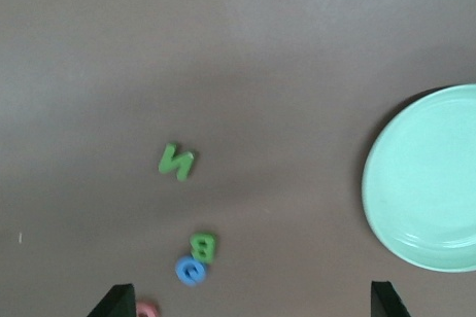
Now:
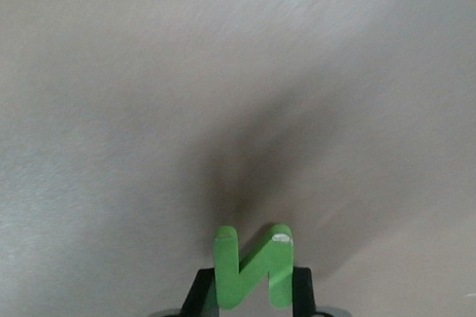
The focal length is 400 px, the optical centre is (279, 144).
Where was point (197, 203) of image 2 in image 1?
[182, 123]
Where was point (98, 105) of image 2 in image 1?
[164, 73]
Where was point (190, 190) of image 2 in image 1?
[182, 117]
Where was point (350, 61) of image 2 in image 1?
[259, 97]
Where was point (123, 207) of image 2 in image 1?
[155, 112]
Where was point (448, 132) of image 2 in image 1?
[286, 139]
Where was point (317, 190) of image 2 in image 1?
[229, 139]
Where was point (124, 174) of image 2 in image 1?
[161, 101]
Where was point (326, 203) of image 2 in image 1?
[230, 145]
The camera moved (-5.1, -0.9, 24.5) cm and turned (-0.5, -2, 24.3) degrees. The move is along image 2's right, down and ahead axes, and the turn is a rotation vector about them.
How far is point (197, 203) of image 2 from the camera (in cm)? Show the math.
Same point in image 1: (182, 123)
Lens distortion: small
With the camera's turn undone = (182, 123) rotated by (0.5, 2, -24.3) degrees = (195, 158)
Shift in y = 158 − 203 = -45 px
Pixels from centre = 158 − 144 = 14 px
Depth = (focal length × move down − pixels from centre × move ahead) ÷ shift = (400 × (-0.9) − 14 × 24.5) ÷ (-45) = (-360 − 343) ÷ (-45) = -703 ÷ (-45) = 15.6 cm
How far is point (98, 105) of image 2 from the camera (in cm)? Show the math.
Same point in image 1: (164, 73)
Lens distortion: small
With the camera's turn undone = (164, 73) rotated by (0.5, 2, -24.3) degrees = (159, 121)
Shift in x = 159 − 98 = 61 px
Pixels from centre = 159 − 279 = -120 px
Depth = (focal length × move right − pixels from centre × move ahead) ÷ shift = (400 × (-5.1) − (-120) × 24.5) ÷ 61 = (-2040 − (-2940)) ÷ 61 = 900 ÷ 61 = 14.8 cm
